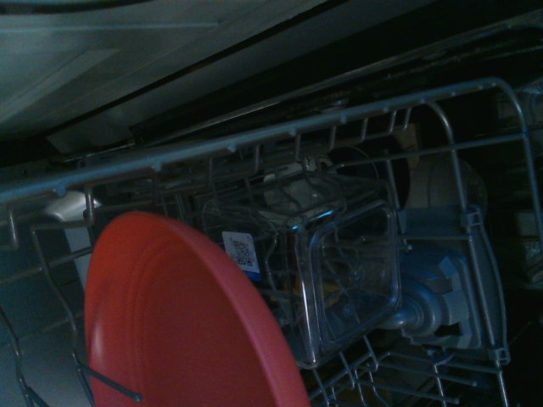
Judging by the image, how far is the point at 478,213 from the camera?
1.434 feet

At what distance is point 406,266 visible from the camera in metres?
0.478

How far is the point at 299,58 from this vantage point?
19.73 inches

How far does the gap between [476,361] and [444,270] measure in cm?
9.4

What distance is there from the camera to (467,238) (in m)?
0.440

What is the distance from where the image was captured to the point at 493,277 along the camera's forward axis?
448 millimetres

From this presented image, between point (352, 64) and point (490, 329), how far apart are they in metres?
0.258

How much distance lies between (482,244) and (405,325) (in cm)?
9.7

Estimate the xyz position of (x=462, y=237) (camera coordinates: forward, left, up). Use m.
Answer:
(0.441, -0.162, -0.033)

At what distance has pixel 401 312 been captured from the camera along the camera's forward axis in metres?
0.459

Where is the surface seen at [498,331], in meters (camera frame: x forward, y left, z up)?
(0.448, -0.195, -0.115)

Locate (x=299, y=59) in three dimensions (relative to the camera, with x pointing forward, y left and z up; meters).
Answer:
(0.502, -0.027, 0.136)

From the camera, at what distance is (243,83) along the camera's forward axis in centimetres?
59.2

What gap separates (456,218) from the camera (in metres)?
0.454

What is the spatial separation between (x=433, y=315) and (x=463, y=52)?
0.222 metres

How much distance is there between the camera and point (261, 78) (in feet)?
1.846
